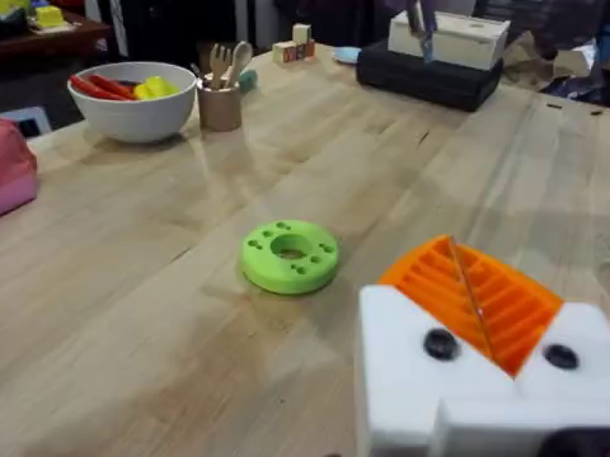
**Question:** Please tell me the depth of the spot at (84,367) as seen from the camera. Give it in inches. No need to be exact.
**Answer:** 13 in.

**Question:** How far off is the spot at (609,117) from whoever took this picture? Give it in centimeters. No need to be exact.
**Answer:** 78 cm.

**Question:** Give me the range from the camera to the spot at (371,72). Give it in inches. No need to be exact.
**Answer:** 32 in.

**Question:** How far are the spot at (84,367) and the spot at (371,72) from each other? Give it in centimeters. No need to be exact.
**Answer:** 67 cm.

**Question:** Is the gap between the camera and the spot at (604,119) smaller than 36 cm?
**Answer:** Nope.

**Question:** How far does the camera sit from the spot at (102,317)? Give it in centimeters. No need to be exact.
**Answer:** 38 cm.

